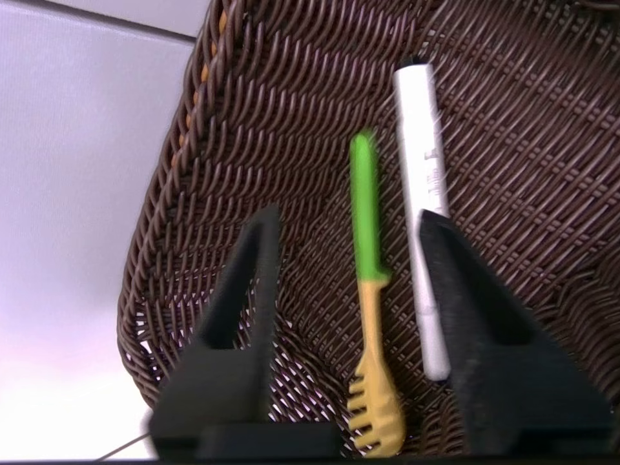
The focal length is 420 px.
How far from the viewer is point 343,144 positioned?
0.229 m

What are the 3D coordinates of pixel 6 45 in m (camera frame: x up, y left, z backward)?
(0.058, 0.095, -0.131)

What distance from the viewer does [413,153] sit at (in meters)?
0.202

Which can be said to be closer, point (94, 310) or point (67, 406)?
point (94, 310)

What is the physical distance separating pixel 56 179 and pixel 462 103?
0.184 m

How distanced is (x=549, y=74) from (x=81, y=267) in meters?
0.239

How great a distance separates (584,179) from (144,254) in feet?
0.665

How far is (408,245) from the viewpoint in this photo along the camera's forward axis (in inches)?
8.84

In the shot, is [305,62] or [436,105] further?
[436,105]

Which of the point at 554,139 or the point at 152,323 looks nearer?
the point at 554,139

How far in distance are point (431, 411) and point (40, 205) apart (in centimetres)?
21.9

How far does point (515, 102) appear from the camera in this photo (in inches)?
7.12

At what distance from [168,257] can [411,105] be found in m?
0.145

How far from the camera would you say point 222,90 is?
6.64 inches

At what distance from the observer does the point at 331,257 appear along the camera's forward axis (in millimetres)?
260

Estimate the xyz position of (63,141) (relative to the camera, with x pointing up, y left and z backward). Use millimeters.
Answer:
(36, 97, -165)

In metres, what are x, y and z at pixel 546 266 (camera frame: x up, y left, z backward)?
(-0.015, -0.105, -0.181)

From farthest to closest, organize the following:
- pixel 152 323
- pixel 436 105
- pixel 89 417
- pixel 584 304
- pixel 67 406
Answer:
pixel 89 417 > pixel 67 406 > pixel 152 323 > pixel 436 105 > pixel 584 304

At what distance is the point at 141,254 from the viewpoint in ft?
0.694

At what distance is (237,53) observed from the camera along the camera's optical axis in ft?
0.528

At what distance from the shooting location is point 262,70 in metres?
0.172

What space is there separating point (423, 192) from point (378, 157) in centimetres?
3.7

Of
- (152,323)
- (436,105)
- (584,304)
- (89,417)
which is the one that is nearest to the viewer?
(584,304)
